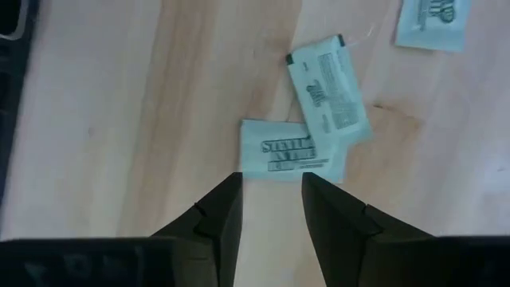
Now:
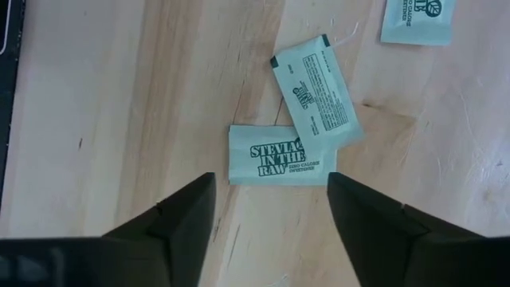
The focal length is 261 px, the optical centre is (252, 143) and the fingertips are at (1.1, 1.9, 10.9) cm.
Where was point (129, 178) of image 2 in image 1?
[138, 173]
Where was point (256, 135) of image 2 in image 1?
[267, 131]
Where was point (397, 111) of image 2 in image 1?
[406, 112]
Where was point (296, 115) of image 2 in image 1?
[309, 113]
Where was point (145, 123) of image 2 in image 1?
[157, 116]
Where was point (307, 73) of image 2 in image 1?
[321, 72]
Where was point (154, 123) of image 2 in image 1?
[166, 116]
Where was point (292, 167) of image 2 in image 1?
[302, 163]
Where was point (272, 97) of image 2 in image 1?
[285, 94]
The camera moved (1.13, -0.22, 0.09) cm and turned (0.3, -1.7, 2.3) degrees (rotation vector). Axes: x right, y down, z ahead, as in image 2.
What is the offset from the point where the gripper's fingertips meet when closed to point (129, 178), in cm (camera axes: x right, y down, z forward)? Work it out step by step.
Same point in image 1: (138, 173)
Lens distortion: small
With the camera's turn undone = (138, 173) rotated by (-0.3, 1.7, -2.3) degrees = (148, 178)
Parallax in x = 148 − 129 = 19 px
Pixels from centre = 148 − 252 = -104 px
Depth = (focal length × move right − pixels from centre × move ahead) / parallax = (261 × 1.13 − (-104) × 0.09) / 19 = (294.93 − (-9.36)) / 19 = 304.29 / 19 = 16.0 cm
Right of the camera = (x − centre x) × depth / focal length = (129 − 252) × 16.0 / 261 = -7.5 cm
Down from the camera = (y − centre y) × depth / focal length = (178 − 143) × 16.0 / 261 = 2.1 cm
Offset = (right, down, depth) − fingertips = (-7.5, 2.1, 16.0) − (1.1, 1.9, 10.9) = (-8.6, 0.2, 5.1) cm
Between the fingers? no
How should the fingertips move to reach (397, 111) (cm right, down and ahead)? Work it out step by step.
Same point in image 1: (406, 112)
Lens distortion: small
With the camera's turn undone = (406, 112) rotated by (-0.3, 1.7, -2.3) degrees = (415, 106)
Parallax in x = 415 − 397 = 18 px
Pixels from centre = 415 − 252 = 163 px
Depth = (focal length × move right − pixels from centre × move ahead) / parallax = (261 × 1.13 − 163 × 0.09) / 18 = (294.93 − 14.67) / 18 = 280.26 / 18 = 15.6 cm
Right of the camera = (x − centre x) × depth / focal length = (397 − 252) × 15.6 / 261 = 8.7 cm
Down from the camera = (y − centre y) × depth / focal length = (111 − 143) × 15.6 / 261 = -1.9 cm
Offset = (right, down, depth) − fingertips = (8.7, -1.9, 15.6) − (1.1, 1.9, 10.9) = (7.6, -3.8, 4.7) cm
Between the fingers? no
